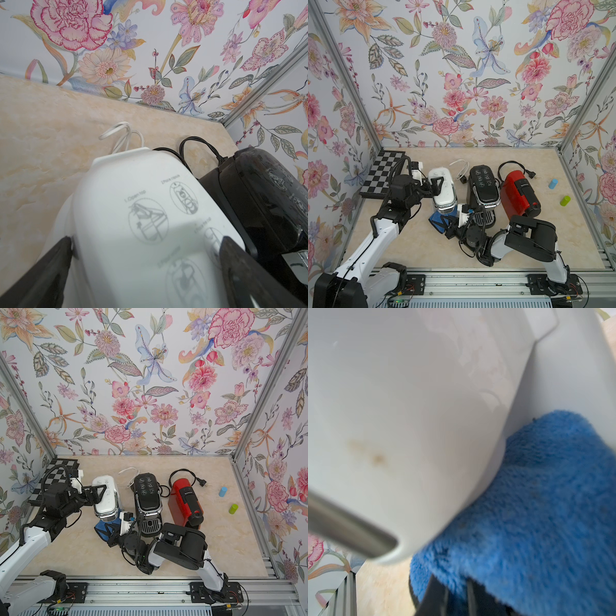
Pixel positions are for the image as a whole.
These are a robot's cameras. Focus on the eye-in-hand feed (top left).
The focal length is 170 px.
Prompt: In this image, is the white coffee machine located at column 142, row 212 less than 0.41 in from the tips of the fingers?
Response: Nope.

